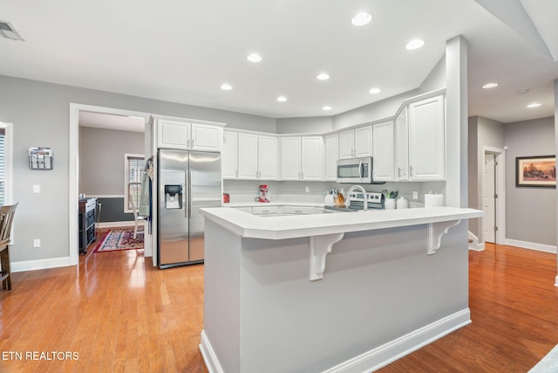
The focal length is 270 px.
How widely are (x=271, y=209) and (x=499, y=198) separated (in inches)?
188

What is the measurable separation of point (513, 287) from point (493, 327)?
1.33 m

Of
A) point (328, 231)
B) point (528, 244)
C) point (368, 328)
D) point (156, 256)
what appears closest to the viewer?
point (328, 231)

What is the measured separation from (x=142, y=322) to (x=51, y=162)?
117 inches

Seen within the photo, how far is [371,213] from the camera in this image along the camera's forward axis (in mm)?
1893

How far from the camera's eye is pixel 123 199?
24.6 ft

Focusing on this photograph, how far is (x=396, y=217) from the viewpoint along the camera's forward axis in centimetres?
173

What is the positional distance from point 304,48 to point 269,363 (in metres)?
2.72

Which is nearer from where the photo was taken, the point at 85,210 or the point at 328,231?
the point at 328,231

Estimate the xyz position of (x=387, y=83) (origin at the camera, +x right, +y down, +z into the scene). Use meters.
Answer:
(1.48, -1.40, 3.67)

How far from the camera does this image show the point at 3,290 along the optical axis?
3.12m

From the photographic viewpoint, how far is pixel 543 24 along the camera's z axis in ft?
8.09

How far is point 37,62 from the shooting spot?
3.21 m

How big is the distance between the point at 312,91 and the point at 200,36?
1.94 metres

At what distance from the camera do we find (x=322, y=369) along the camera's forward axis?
1.63m

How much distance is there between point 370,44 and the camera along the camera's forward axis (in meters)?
2.65

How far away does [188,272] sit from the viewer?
390cm

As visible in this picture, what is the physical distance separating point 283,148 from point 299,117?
0.76 m

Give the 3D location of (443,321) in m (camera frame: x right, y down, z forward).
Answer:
(1.36, 1.12, 2.23)

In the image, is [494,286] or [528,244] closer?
[494,286]

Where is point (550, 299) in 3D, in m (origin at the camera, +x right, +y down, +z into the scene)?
(2.98, 1.23, 2.96)

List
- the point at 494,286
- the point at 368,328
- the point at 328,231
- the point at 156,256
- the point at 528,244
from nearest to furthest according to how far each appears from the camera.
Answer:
the point at 328,231, the point at 368,328, the point at 494,286, the point at 156,256, the point at 528,244

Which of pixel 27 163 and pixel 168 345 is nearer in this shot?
pixel 168 345
